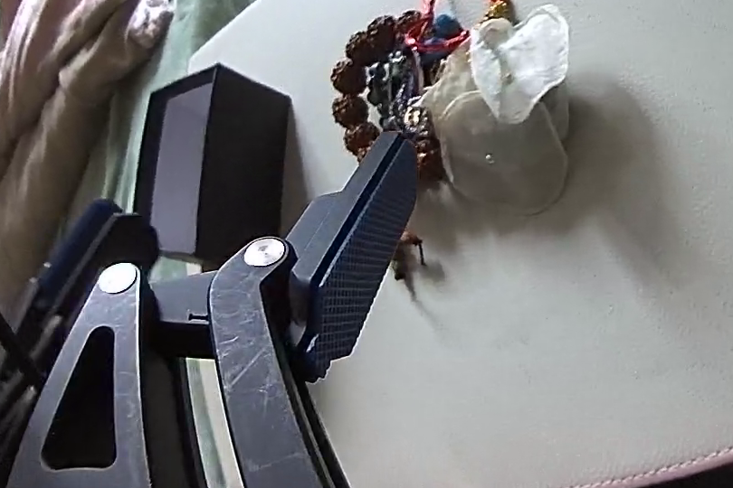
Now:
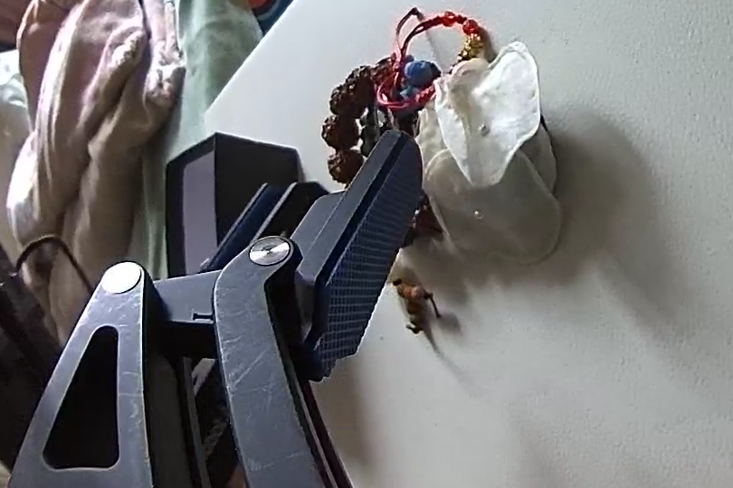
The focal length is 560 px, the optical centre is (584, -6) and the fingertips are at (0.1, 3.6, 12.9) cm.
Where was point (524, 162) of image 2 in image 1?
[542, 112]
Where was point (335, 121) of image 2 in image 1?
[347, 65]
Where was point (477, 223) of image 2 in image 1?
[485, 168]
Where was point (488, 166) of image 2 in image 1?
[512, 108]
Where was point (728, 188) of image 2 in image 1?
[728, 156]
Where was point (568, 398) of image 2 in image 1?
[550, 348]
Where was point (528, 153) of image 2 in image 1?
[547, 104]
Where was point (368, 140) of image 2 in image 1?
[376, 90]
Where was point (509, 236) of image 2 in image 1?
[513, 184]
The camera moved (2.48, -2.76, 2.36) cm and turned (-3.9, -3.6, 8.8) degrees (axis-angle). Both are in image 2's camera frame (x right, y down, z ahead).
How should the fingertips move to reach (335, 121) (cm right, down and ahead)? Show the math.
Match in image 1: (347, 65)
Lens distortion: too large to triangulate
Depth: about 25.0 cm
Right of the camera: about -12.2 cm
Down from the camera: about 6.2 cm
From the fingertips = (right, down, depth) - fingertips = (-12.2, 6.2, 25.0) - (0.1, 3.6, 12.9) = (-12.3, 2.6, 12.1) cm
Between the fingers? no
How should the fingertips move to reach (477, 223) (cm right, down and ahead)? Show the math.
Match in image 1: (485, 168)
Lens distortion: too large to triangulate
Depth: about 19.6 cm
Right of the camera: about -4.0 cm
Down from the camera: about 8.7 cm
From the fingertips = (right, down, depth) - fingertips = (-4.0, 8.7, 19.6) - (0.1, 3.6, 12.9) = (-4.1, 5.1, 6.7) cm
Between the fingers? no
